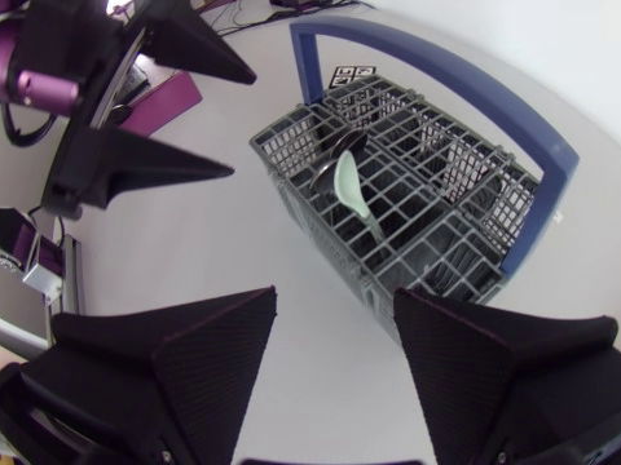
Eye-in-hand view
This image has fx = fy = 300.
depth separation the surface at (x=439, y=379) to the surface at (x=487, y=233):
0.089 metres
front-most of the surface at (x=344, y=297), the surface at (x=549, y=136):
The surface at (x=549, y=136)
range to the surface at (x=430, y=375):
0.075 metres
the surface at (x=532, y=373) depth:
0.035 metres
Euclidean distance the surface at (x=532, y=373) to the surface at (x=549, y=136):
0.094 metres
